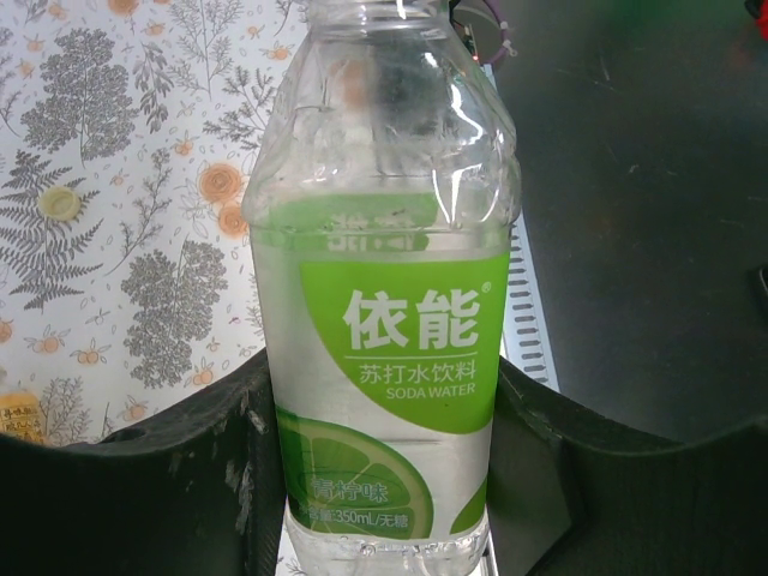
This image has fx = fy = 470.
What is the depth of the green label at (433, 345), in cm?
9.7
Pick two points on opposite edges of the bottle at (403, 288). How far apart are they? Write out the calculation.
True size ~ 5.0 cm
Endpoints: (258, 288), (505, 288)
Size in pixels = 505 - 258 = 247 px
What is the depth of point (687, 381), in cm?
41.0
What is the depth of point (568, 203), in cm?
45.3
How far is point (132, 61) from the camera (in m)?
0.470
